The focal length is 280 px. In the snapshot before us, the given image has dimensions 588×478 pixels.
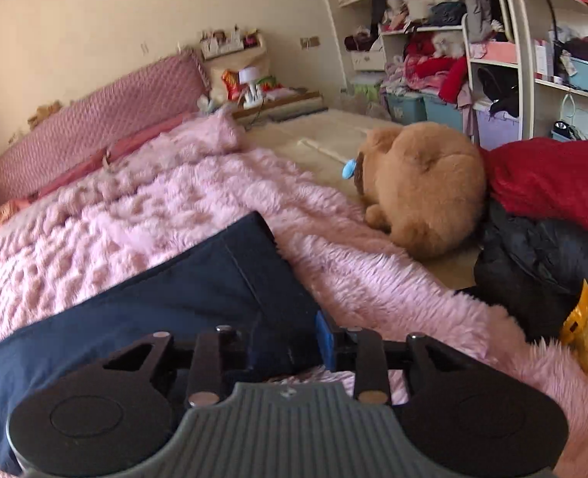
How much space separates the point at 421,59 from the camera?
1.40 m

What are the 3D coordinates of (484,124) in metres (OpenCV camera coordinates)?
(1.000, -0.605, 1.176)

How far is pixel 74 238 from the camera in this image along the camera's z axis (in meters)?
0.50

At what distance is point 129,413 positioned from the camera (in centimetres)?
4.9

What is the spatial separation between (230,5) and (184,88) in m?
0.80

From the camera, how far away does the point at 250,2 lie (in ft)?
5.24

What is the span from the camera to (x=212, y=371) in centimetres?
6.6

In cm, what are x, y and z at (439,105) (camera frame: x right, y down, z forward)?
(85.5, -78.6, 140.1)

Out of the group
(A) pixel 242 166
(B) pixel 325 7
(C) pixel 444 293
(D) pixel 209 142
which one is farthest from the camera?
(B) pixel 325 7

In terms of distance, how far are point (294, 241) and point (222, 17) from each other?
2.18m

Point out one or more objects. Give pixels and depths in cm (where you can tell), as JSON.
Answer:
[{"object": "red cloth", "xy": [543, 177]}, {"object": "black jacket", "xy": [535, 266]}, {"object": "brown plush toy", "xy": [420, 185], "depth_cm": 28.3}, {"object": "pants", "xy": [201, 281]}]

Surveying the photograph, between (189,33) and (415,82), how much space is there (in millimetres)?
1603

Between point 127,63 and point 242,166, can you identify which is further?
point 127,63

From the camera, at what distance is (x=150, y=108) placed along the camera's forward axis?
154.4 centimetres

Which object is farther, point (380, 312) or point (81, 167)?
point (81, 167)

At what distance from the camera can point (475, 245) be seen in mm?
314

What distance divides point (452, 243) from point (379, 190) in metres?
0.12

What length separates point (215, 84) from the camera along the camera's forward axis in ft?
5.38
